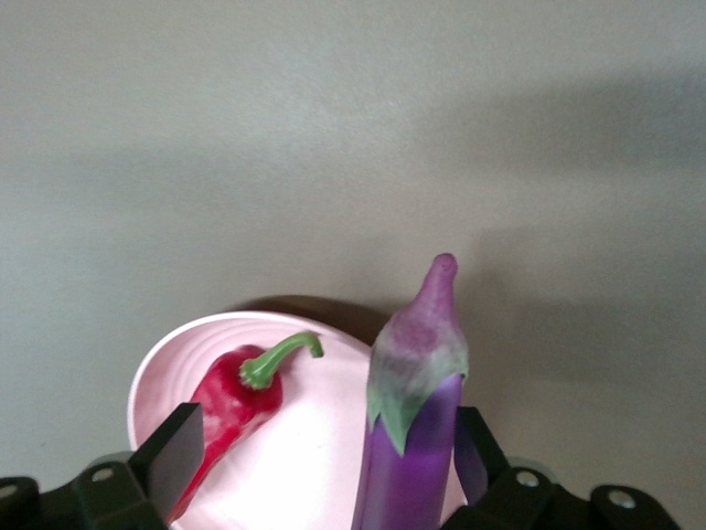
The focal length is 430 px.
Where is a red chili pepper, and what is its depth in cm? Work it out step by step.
Location: (238, 394)
Endpoints: (197, 387), (249, 434)
Size in the image = sqrt((249 - 197)**2 + (434 - 387)**2) = 70 px
Physical size ~ 3.6 cm
Distance from the camera = focal length * physical size / size in the image = 430 * 3.6 / 70 = 22.1 cm
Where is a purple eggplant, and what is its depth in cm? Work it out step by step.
Location: (417, 374)
Endpoints: (368, 386), (460, 400)
Size in the image = sqrt((460 - 368)**2 + (400 - 386)**2) = 93 px
Physical size ~ 3.3 cm
Distance from the camera = focal length * physical size / size in the image = 430 * 3.3 / 93 = 15.3 cm
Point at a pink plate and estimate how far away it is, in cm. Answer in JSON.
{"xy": [288, 477], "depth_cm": 25.7}
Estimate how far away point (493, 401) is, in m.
0.209
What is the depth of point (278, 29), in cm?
18.4
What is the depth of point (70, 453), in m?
0.322
